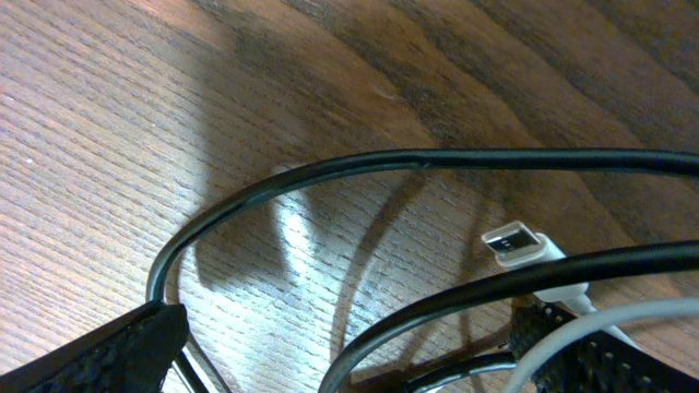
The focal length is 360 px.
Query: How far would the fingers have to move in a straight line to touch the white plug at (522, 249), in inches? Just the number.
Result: 1.9
